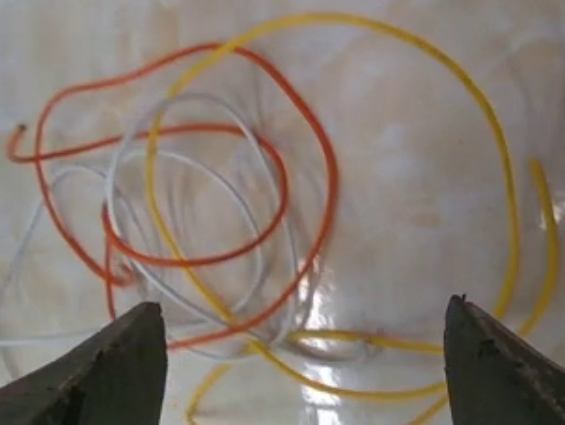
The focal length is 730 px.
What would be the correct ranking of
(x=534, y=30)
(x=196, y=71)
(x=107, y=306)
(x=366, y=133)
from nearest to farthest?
(x=534, y=30), (x=366, y=133), (x=196, y=71), (x=107, y=306)

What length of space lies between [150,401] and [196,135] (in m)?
0.102

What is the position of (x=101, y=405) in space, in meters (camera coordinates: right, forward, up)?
(-0.025, 0.103, -0.027)

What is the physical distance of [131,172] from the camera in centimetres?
23.3

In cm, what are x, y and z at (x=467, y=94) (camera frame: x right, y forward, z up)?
(4.4, 17.3, 2.8)

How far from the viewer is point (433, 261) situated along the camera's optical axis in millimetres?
180

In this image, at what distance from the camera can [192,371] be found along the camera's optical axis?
0.730ft

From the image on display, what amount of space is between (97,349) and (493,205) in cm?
10.0

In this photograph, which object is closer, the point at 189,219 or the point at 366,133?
the point at 366,133

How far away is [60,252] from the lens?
0.252 metres

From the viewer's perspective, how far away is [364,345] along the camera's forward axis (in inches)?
7.52

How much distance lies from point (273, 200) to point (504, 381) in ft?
0.367

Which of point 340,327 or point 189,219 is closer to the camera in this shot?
point 340,327

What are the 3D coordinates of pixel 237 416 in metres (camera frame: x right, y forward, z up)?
(-0.013, 0.214, -0.060)

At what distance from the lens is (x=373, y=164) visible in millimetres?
188

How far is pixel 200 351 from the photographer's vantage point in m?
0.221

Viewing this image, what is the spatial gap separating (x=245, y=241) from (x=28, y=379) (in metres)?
0.111

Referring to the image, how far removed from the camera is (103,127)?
0.783 ft

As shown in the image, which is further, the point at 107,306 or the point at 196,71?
the point at 107,306

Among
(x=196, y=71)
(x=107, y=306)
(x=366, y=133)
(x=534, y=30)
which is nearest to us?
(x=534, y=30)

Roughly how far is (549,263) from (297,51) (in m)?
0.087

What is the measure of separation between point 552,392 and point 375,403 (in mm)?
100

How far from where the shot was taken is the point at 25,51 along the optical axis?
0.844 ft
